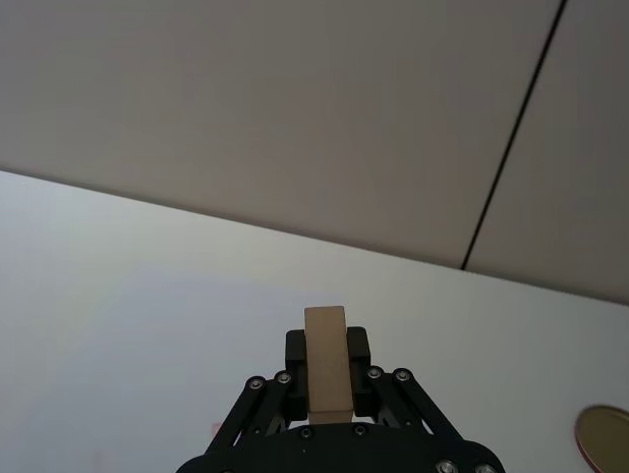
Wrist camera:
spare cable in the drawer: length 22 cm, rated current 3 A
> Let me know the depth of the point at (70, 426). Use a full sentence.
The photo places the point at (70, 426) at a depth of 302 mm.
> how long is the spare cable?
The spare cable is 22 cm long.
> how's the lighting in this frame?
dim, a bit uneven
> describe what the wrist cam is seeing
A black gripper holds a tan rectangular block over a white surface, with a grey panelled wall behind and a round tan object at the lower right.
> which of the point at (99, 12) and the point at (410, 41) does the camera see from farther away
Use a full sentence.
Of the point at (99, 12) and the point at (410, 41), the one with the larger depth is the point at (99, 12).
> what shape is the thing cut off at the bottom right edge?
round, like a disc
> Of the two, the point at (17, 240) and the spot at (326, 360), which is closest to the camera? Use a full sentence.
In the depth comparison of the point at (17, 240) and the spot at (326, 360), the closer one is the spot at (326, 360).
